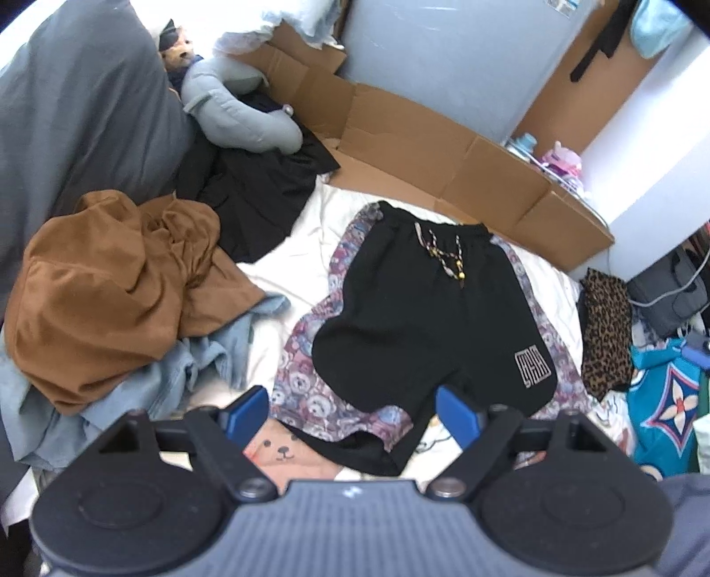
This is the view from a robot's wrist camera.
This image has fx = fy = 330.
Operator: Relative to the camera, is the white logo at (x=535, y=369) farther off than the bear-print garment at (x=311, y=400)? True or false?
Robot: True
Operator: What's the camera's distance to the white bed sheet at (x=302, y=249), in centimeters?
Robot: 57.4 centimeters
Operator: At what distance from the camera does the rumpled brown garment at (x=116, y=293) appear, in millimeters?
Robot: 313 millimeters
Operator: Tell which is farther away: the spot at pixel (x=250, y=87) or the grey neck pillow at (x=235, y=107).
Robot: The spot at pixel (x=250, y=87)
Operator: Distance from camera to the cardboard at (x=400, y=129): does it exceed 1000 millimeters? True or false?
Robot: False
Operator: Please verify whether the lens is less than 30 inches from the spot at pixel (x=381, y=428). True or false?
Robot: True
